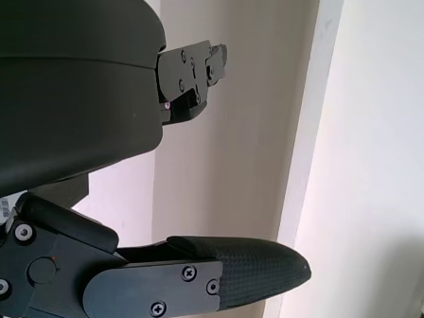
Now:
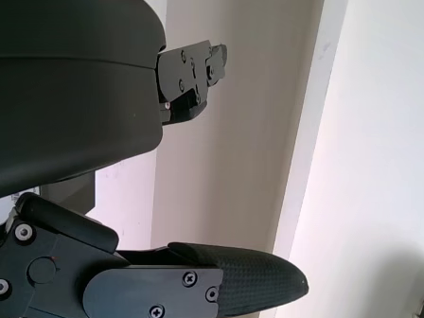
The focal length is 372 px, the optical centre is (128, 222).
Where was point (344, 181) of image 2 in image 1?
[348, 164]
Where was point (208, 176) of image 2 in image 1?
[207, 164]
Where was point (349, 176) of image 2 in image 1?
[353, 159]
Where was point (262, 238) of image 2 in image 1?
[264, 227]
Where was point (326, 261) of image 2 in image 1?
[332, 248]
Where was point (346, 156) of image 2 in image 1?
[350, 138]
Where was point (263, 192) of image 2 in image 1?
[264, 179]
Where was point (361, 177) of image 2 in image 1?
[365, 159]
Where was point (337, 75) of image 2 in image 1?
[338, 53]
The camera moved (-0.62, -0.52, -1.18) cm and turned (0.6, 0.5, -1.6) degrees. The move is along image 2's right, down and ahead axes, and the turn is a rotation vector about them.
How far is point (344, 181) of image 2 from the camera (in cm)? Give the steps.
Match in image 1: (348, 164)
Lens distortion: small
With the camera's turn undone = (348, 164) rotated by (-0.6, -0.5, 1.6) degrees = (345, 174)
Parallax in y = 174 - 181 = -7 px, too small to triangulate
Depth ≈ 39.5 cm
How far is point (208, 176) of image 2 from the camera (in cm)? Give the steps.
Match in image 1: (207, 164)
Lens distortion: small
With the camera's turn undone = (207, 164) rotated by (-0.6, -0.5, 1.6) degrees = (205, 170)
Parallax in y = 170 - 176 = -6 px, too small to triangulate
Depth ≈ 44.3 cm
